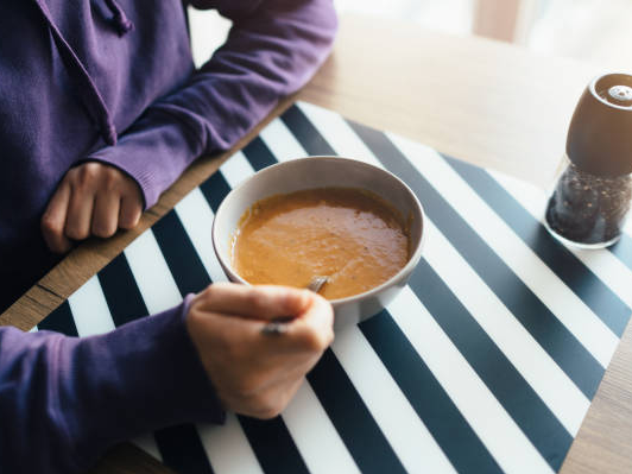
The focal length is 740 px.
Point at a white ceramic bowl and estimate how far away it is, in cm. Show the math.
Pixel: (311, 181)
Opposite edges: (231, 193), (421, 247)
Apparent size = √((421 − 231)² + (247 − 193)²) = 198 px
True size ≈ 15.0 cm
Depth = focal length × true size ÷ apparent size = 740 × 15.0 ÷ 198 = 56.1 cm
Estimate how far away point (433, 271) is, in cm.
58.3
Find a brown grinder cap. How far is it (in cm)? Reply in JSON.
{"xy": [612, 125], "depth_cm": 52.6}
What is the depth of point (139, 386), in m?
0.485
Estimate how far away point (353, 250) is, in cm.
55.0
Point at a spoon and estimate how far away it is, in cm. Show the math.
Pixel: (280, 322)
Opposite edges: (266, 334), (326, 276)
Apparent size = √((326 − 266)² + (334 − 276)²) = 83 px
True size ≈ 5.1 cm
Depth = focal length × true size ÷ apparent size = 740 × 5.1 ÷ 83 = 45.5 cm
